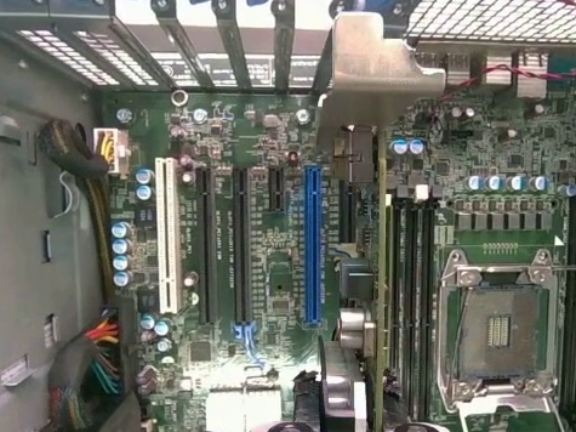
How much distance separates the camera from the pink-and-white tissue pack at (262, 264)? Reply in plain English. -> I can't answer that: there isn't a pink-and-white tissue pack in the photo.
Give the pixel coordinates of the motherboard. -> (261, 254)
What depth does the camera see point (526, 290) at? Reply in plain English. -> I'd estimate 28.3 cm.
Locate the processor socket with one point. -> (503, 333)
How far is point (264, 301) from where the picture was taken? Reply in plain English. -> 28.1 cm, roughly.
